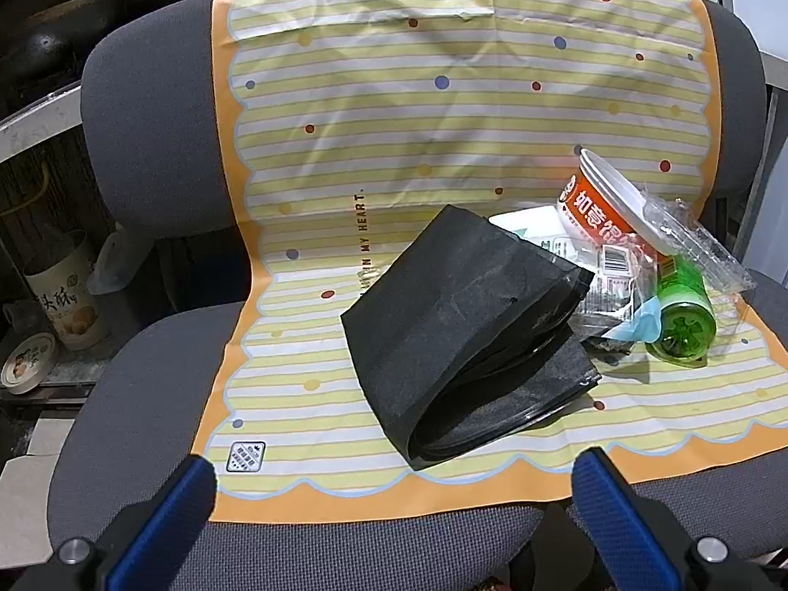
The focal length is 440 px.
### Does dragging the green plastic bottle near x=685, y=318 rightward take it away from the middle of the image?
Yes.

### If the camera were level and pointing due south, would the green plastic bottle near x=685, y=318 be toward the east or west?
West.

